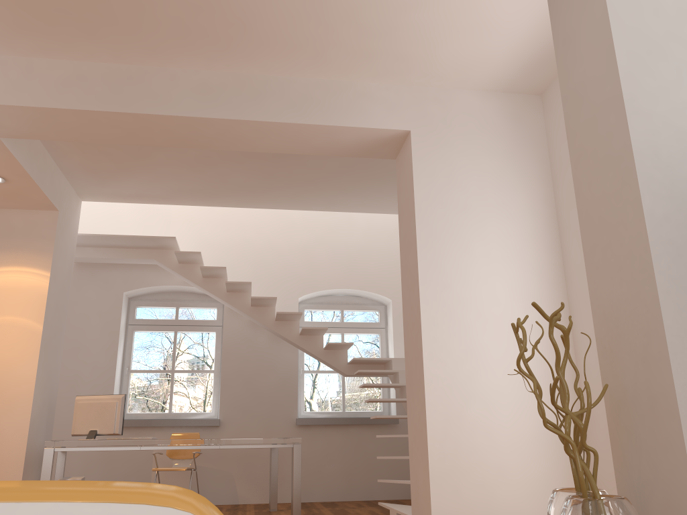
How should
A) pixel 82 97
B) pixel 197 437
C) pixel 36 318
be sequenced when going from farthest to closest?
pixel 197 437
pixel 36 318
pixel 82 97

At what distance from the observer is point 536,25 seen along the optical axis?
13.3 feet

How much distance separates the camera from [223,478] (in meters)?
7.31

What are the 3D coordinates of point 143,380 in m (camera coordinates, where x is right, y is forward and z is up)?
(-3.20, 9.50, -1.97)

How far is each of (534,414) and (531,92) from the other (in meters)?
2.54

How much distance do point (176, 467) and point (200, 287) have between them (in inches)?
82.8

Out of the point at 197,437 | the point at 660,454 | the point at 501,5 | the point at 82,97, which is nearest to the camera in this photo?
the point at 660,454

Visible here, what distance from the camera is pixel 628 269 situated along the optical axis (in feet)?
6.10

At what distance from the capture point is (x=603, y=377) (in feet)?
6.48

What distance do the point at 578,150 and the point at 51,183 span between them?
520 centimetres

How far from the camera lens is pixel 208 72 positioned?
449 centimetres

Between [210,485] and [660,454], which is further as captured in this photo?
[210,485]

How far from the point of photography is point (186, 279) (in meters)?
7.32

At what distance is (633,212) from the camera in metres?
1.84

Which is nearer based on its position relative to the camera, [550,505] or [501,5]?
[550,505]

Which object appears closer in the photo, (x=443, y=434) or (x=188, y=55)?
(x=443, y=434)

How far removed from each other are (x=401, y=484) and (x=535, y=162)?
473 cm

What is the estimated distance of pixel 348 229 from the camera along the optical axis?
336 inches

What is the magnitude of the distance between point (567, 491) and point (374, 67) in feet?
11.4

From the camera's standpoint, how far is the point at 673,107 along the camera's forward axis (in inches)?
76.0

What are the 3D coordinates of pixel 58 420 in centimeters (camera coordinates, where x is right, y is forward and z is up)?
(-347, 723, -198)

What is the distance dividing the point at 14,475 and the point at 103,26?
3.95 meters

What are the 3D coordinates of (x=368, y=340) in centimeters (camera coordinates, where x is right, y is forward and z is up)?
(43, 1023, -144)
